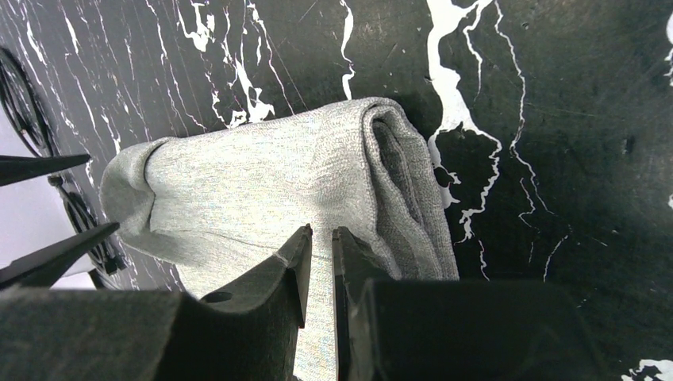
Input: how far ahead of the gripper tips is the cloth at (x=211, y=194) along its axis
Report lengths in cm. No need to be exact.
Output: 4 cm
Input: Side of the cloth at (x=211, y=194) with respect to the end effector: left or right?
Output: left
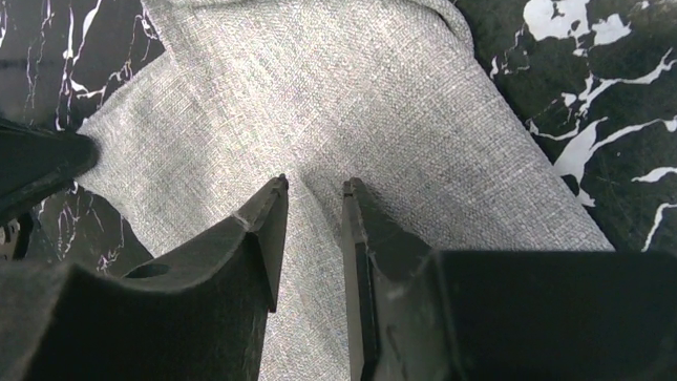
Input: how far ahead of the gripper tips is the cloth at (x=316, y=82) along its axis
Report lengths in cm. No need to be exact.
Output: 3 cm
